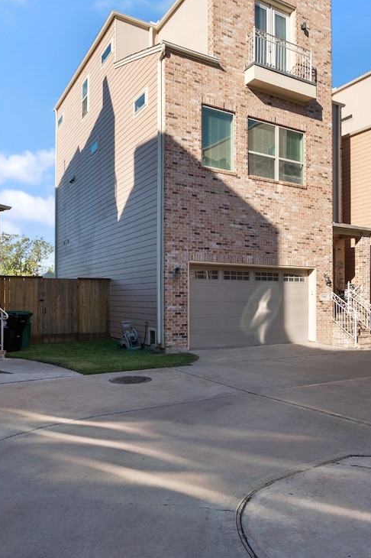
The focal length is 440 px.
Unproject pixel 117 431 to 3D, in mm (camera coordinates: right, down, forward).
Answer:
(-785, 1774, 5127)

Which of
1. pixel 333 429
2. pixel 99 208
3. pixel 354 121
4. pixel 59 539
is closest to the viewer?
pixel 59 539

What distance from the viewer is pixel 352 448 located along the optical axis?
448 cm

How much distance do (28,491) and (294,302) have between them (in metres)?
11.6

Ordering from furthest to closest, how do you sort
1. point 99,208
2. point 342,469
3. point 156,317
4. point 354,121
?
point 354,121, point 99,208, point 156,317, point 342,469

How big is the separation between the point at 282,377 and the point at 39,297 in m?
8.87

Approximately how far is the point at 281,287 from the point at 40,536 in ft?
38.5

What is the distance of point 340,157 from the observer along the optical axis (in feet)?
54.2

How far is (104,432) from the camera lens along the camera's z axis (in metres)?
5.10

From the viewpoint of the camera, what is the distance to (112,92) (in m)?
15.6

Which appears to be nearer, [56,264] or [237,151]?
[237,151]

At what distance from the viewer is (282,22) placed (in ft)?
46.6

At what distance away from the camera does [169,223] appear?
1160cm

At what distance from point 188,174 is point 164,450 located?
8.74 meters

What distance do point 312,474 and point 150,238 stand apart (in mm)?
9100

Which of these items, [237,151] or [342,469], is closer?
[342,469]

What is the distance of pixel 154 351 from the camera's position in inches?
466

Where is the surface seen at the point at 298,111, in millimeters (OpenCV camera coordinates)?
(3643, -5351, 14063)

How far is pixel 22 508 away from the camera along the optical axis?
10.8 ft

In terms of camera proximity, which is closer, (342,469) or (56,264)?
(342,469)

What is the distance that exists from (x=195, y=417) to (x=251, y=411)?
819 mm

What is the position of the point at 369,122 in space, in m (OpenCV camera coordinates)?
(8.42, -7.12, 19.89)

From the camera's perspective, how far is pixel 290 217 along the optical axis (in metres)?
13.7
